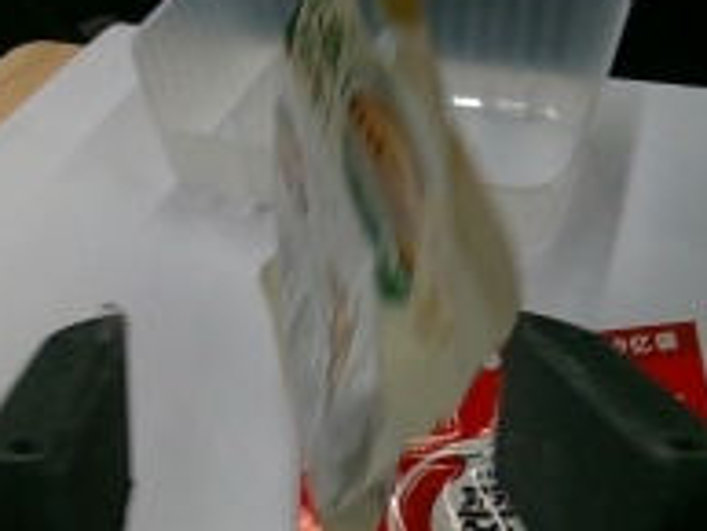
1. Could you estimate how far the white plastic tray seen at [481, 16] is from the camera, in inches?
About 19.2 in.
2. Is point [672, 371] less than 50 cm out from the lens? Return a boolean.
True
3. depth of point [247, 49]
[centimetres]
About 52.0 cm.
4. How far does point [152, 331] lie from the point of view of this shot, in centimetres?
About 38.5 cm.
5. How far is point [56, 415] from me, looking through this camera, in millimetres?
About 73 mm.
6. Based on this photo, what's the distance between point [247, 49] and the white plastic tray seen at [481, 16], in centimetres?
About 14.5 cm.
